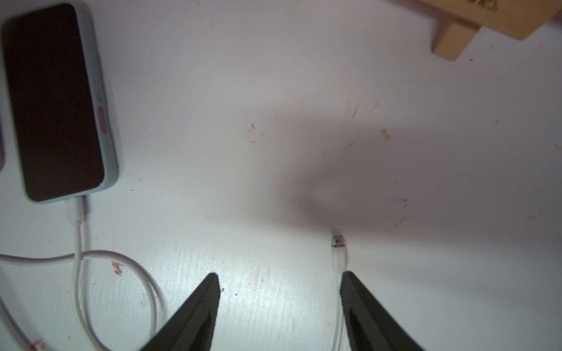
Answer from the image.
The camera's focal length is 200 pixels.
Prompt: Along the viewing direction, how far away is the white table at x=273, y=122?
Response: 16.5 cm

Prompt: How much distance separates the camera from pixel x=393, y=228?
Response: 15.8 cm

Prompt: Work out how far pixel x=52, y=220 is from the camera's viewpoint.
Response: 17.0 cm

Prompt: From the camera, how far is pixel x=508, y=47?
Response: 15.9 cm

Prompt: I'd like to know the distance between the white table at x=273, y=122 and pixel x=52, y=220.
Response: 20.6 cm

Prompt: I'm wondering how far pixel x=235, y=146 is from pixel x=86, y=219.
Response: 14.1 cm

